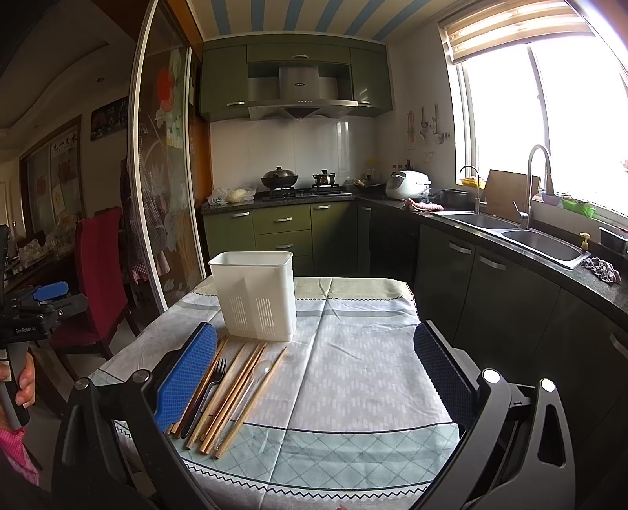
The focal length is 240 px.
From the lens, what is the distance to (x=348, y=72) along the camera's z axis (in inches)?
68.59

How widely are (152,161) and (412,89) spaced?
2069 millimetres

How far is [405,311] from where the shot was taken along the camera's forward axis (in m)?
0.493

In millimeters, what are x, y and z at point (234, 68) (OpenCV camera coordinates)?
(-667, -1632, 1516)

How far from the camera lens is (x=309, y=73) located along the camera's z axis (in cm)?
171.3

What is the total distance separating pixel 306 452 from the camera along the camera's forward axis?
0.724ft

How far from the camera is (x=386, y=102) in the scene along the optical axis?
6.066 ft

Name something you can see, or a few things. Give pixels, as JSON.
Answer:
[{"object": "sink", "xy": [530, 239]}]

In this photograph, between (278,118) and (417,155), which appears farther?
(278,118)

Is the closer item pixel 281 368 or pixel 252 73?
pixel 281 368

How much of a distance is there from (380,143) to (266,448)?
260.8 cm

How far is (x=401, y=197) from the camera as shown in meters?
1.580

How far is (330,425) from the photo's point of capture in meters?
0.259

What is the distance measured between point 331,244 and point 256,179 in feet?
3.224

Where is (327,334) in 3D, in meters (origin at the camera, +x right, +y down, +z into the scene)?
(0.029, 0.143, 0.443)

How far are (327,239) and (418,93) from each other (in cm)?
154.6

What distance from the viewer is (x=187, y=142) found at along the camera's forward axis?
4.616 feet

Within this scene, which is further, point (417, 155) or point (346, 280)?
point (417, 155)
